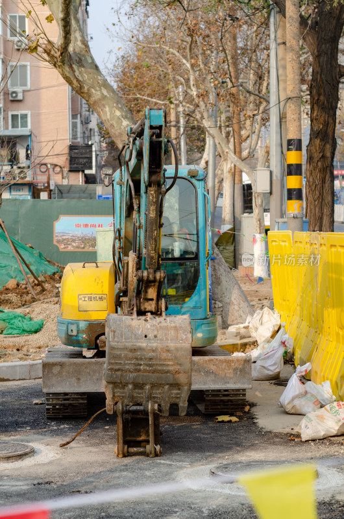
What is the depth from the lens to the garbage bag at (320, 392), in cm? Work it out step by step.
Opposite edges: (310, 381), (322, 406)
Physical size across the line of sight: about 29.6 cm
Size in the image = sqrt((322 - 310)^2 + (406 - 381)^2) = 28 px
Focal length: about 710 px
Depth = focal length * physical size / size in the image = 710 * 29.6 / 28 = 750.6 cm
